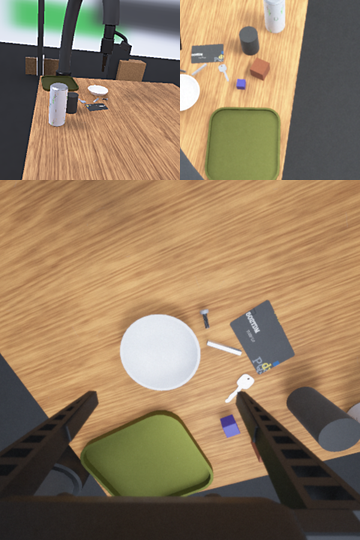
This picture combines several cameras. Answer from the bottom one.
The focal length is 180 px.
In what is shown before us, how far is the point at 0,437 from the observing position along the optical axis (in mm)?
1128

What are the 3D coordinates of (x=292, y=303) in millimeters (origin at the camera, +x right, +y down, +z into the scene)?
(137, -69, 221)

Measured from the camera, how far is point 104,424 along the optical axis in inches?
11.52

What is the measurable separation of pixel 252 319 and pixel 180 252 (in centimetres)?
11.7

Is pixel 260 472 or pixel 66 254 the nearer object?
pixel 66 254

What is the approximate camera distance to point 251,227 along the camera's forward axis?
0.19 meters

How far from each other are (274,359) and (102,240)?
0.26m

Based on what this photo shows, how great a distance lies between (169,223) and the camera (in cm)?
19.5

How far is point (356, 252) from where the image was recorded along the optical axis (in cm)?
20.0

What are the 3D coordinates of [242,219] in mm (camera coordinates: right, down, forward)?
(67, -150, 192)

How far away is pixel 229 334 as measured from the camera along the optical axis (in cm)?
23.6

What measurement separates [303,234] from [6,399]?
1.41 metres

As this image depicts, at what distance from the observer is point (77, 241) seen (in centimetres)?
20.4

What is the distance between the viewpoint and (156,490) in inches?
13.32

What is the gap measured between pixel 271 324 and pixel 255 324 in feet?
0.07

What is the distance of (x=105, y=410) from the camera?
0.930 ft

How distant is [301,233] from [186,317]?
0.15 m

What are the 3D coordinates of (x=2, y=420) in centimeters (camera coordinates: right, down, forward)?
(-101.9, 34.3, 107.9)

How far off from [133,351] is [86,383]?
94 mm

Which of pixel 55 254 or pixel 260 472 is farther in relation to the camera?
pixel 260 472
